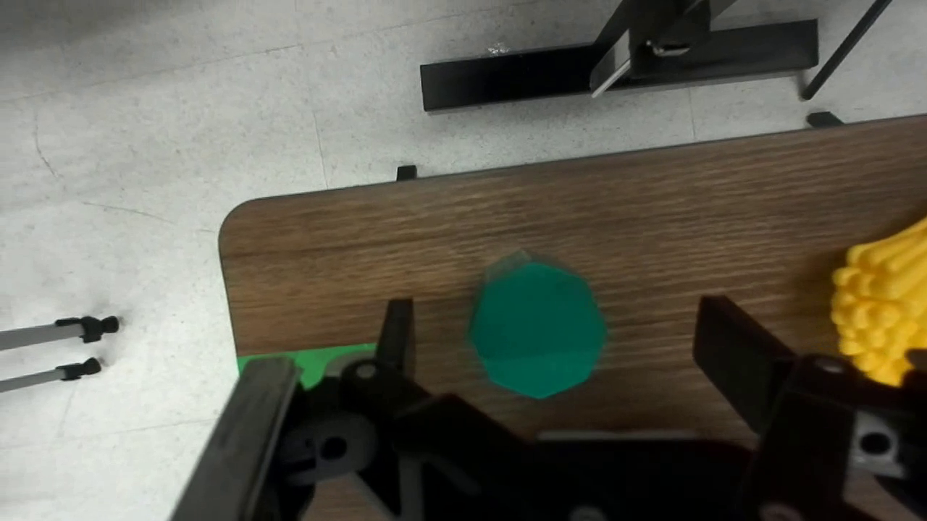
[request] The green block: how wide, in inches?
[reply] 1.5 inches.
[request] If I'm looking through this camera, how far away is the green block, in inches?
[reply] 5.7 inches.
